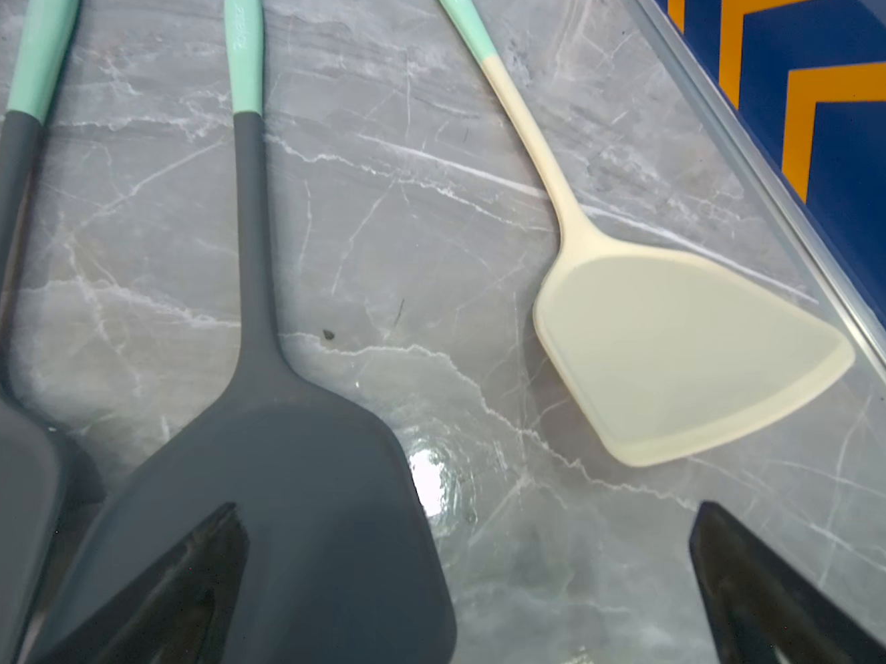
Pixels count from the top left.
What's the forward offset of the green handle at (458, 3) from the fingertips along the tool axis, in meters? About 0.245 m.
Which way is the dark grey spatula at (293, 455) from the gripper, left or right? I'd say left.
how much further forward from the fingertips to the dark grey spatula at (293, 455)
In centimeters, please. The dark grey spatula at (293, 455): 4.3 cm.
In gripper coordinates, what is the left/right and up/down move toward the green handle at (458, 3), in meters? Shift 0.009 m left and 0.102 m up.
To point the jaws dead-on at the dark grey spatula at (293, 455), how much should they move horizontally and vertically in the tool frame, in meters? You'd move 0.058 m left and 0.028 m down.
